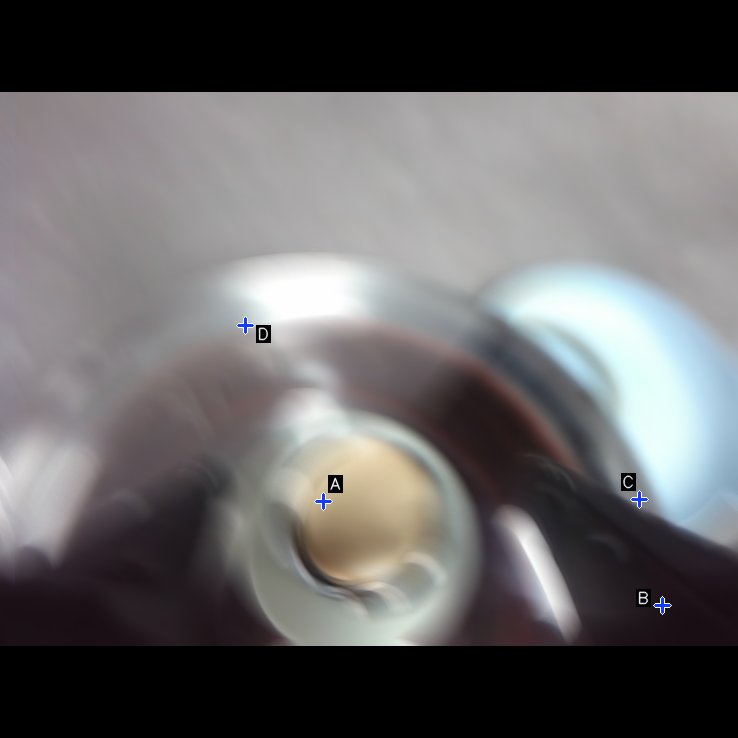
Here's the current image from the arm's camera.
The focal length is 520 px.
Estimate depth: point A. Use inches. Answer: 5.2 in
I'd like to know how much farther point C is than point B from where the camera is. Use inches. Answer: 4.5 in
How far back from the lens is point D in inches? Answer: 8.8 in
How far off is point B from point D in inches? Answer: 7.2 in
